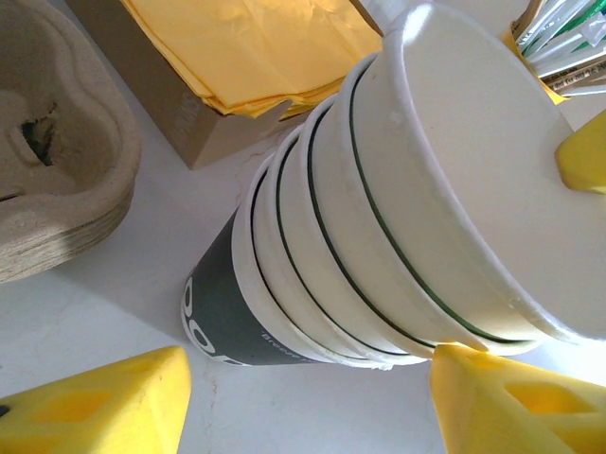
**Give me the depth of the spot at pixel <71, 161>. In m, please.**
about 0.160 m

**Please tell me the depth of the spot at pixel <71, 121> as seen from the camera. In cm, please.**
about 15.0 cm

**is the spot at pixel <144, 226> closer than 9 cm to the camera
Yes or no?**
no

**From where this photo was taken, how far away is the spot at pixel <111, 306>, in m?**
about 0.191 m

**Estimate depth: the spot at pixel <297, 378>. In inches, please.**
about 8.9 in

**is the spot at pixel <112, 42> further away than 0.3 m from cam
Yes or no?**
no

